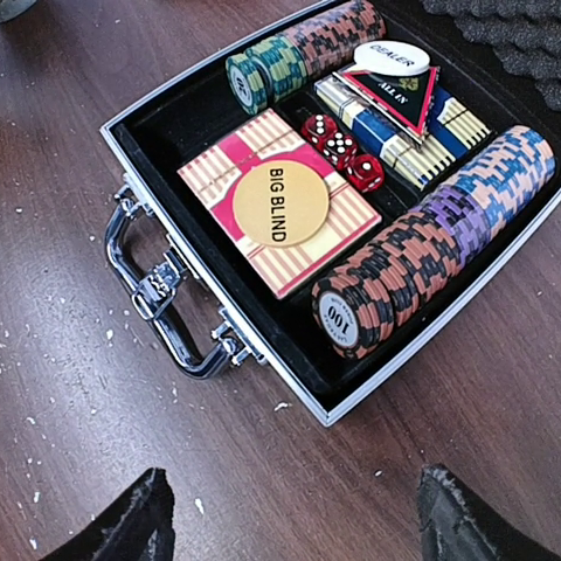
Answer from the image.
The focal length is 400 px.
If the gripper were to line up with the case handle, would it shift left or right?
(A) left
(B) right
(A) left

Is the red dice at [366, 174] left or right of the robot hand?
(A) right
(B) left
(A) right

Sideways and up-down adjustment to point the claw at the yellow disc?
(A) 0.6 cm left and 4.4 cm down
(B) 0.6 cm left and 4.4 cm up
(B) 0.6 cm left and 4.4 cm up

